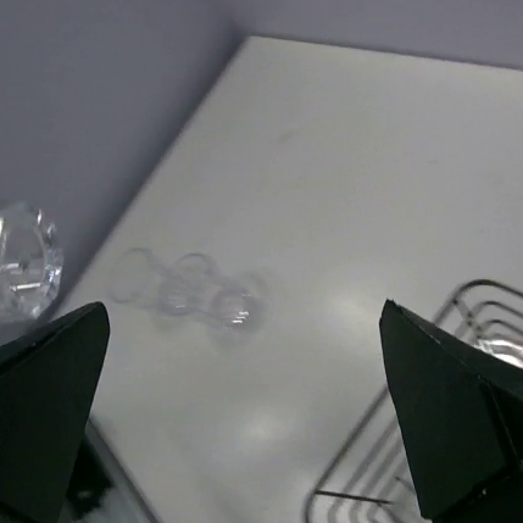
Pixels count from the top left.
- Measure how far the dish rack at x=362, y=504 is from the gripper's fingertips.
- The dish rack is 40.6 cm away.
